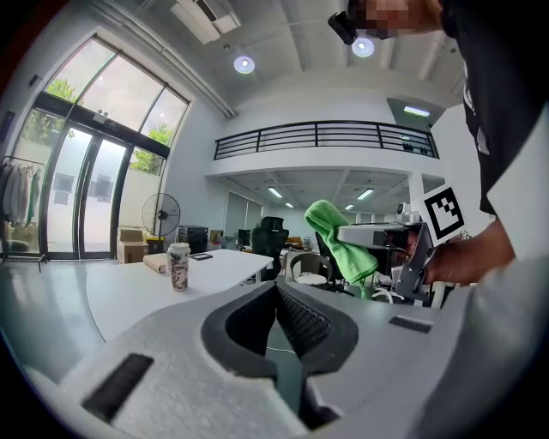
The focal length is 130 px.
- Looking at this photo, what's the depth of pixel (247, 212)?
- 616.4 cm or so.
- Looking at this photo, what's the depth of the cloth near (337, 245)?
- 19.1 cm or so.
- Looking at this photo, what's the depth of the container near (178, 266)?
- 42.2 cm or so.
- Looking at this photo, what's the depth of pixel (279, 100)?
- 320.8 cm or so.
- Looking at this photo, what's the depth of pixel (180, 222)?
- 298.6 cm or so.
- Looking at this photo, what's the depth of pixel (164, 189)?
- 249.2 cm or so.
